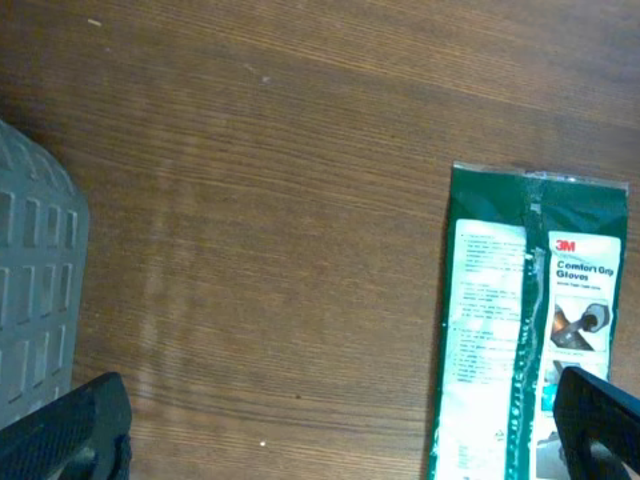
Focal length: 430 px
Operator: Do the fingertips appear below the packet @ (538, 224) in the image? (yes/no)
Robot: Yes
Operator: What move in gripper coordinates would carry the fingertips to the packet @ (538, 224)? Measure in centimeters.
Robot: 14.6 cm right; 6.1 cm down; 22.9 cm forward
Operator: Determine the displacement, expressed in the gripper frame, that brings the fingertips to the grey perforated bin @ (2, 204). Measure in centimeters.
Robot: 15.8 cm left; 0.0 cm up; 11.4 cm forward
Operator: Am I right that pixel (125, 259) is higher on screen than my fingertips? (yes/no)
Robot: Yes
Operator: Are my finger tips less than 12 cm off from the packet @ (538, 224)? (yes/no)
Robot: No
